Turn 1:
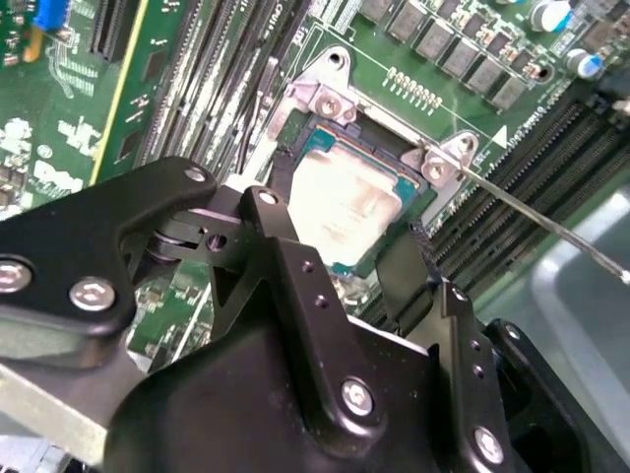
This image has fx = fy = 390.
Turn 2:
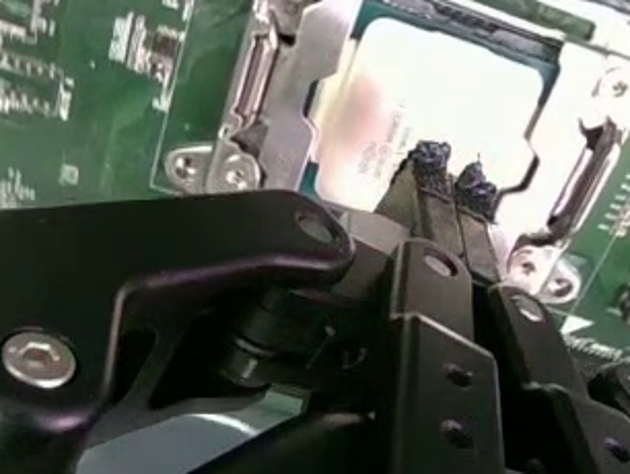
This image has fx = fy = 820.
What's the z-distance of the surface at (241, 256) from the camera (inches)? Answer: approx. 3.9 inches
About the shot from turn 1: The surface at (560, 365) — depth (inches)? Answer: approx. 5.6 inches
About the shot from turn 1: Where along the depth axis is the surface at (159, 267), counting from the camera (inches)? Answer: approx. 3.8 inches
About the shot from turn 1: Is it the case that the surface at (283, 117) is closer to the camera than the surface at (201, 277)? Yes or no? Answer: yes
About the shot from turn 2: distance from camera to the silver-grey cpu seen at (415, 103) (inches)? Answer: approx. 6.7 inches
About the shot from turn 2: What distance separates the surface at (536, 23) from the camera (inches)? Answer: approx. 6.5 inches
